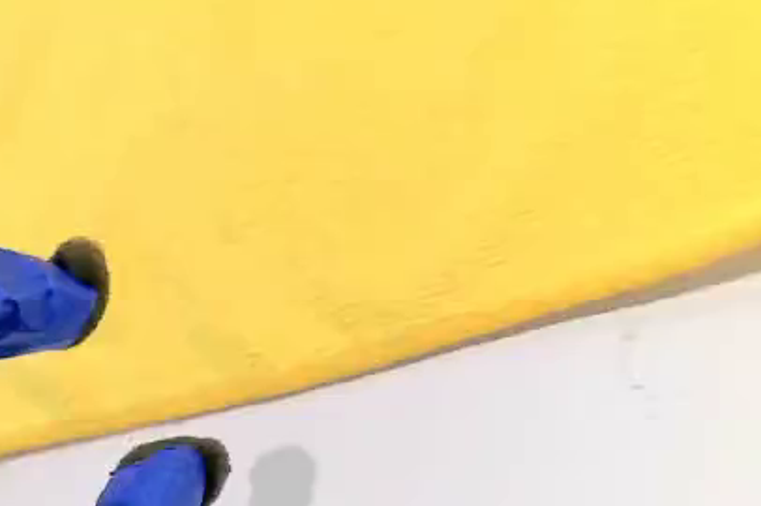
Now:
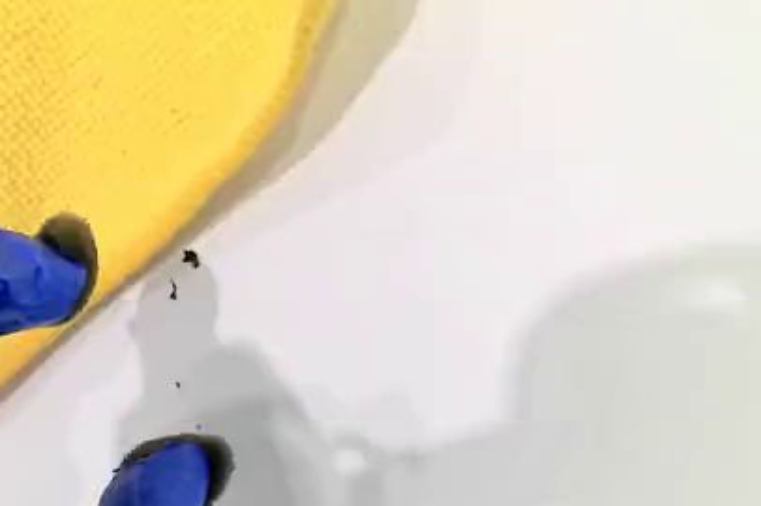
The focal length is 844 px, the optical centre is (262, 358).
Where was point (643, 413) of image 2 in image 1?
out of view
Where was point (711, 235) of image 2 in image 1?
out of view
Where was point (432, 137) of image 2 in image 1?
out of view
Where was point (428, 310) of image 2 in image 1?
out of view
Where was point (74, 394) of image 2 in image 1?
[442, 373]
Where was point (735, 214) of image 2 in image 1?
out of view
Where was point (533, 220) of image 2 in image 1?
out of view
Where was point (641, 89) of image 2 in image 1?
out of view
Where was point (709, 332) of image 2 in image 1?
out of view
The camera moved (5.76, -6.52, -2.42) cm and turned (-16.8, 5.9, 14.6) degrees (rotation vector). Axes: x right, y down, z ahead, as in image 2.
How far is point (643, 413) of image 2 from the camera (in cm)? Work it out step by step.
In image 1: out of view, so can't triangulate
Depth ≈ 14.8 cm
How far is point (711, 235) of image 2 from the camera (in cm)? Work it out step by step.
In image 1: out of view, so can't triangulate
Depth ≈ 13.6 cm
